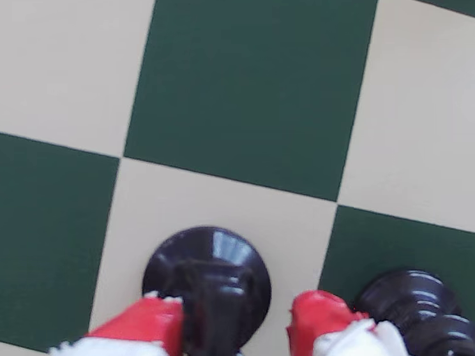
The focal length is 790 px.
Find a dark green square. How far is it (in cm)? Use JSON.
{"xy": [251, 70], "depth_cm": 13.0}
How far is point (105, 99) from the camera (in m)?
0.13
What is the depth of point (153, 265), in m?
0.13
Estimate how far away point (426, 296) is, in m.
0.13
